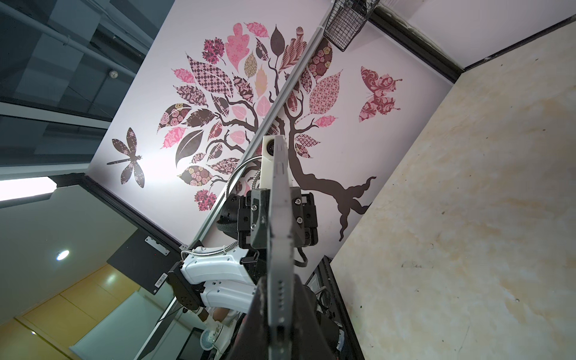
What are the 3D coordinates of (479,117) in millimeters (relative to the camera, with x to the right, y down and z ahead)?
(447, -111, 448)

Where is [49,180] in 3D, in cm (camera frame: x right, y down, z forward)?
(-74.6, 3.0, 65.2)

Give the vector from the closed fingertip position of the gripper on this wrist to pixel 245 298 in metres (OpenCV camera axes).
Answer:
(-0.071, 0.209, 0.342)

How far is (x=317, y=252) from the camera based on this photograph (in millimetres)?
761

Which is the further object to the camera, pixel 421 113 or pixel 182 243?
pixel 182 243

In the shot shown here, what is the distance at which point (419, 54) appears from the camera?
0.664 meters

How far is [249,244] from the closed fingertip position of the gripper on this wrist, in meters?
0.168

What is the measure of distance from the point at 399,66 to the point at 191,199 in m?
0.862

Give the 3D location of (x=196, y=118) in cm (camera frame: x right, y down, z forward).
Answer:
(-30.3, -17.7, 73.5)

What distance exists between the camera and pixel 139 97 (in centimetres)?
73.6

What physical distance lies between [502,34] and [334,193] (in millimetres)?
584

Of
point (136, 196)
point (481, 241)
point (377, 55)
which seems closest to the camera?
point (481, 241)

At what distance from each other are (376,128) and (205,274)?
668mm

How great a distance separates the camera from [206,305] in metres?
0.463

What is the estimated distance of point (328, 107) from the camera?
712mm

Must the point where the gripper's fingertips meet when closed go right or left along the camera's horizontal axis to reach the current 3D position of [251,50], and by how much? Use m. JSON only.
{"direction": "left", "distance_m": 0.097}

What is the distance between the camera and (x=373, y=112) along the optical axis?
706 mm

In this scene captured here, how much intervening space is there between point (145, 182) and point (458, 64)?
1145 millimetres

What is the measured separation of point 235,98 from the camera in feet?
2.371

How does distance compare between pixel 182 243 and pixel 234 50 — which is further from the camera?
pixel 182 243

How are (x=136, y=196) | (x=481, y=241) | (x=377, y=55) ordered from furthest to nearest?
1. (x=136, y=196)
2. (x=377, y=55)
3. (x=481, y=241)

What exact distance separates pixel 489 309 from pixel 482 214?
0.452 ft

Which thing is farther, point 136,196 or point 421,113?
point 136,196

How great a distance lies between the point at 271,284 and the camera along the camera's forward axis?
0.062 metres

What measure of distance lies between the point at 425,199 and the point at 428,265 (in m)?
0.151

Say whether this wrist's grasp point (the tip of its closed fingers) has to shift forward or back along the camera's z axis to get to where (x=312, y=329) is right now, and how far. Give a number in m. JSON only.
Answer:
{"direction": "back", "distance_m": 0.032}

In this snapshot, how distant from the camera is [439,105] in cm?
62.4
